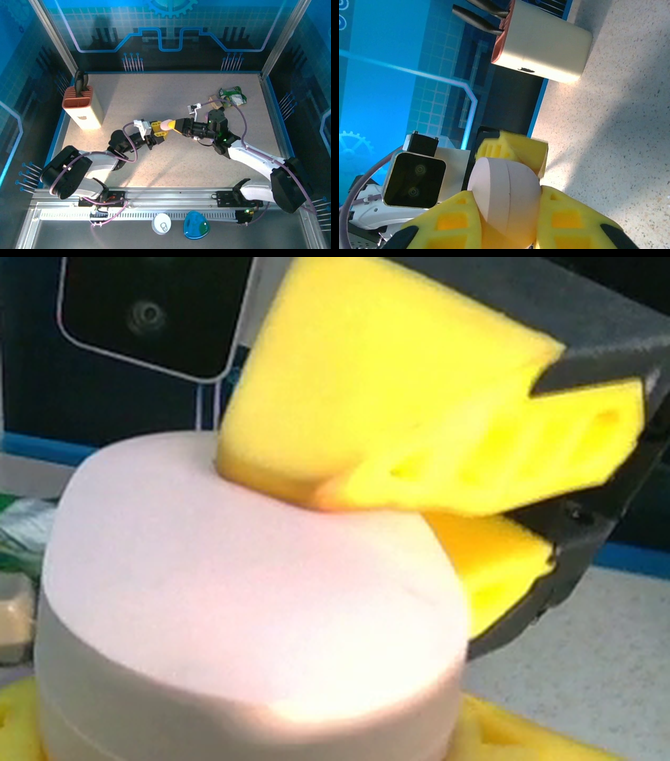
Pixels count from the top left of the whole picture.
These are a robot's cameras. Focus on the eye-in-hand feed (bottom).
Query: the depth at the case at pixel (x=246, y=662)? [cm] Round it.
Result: 6 cm.
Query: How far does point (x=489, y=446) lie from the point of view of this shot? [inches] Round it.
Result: 4 in.
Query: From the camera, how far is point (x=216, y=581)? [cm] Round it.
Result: 7 cm.
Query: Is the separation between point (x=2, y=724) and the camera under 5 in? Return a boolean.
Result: True
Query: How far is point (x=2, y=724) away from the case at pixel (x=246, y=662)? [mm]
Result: 28 mm.
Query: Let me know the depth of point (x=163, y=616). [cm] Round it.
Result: 7 cm.
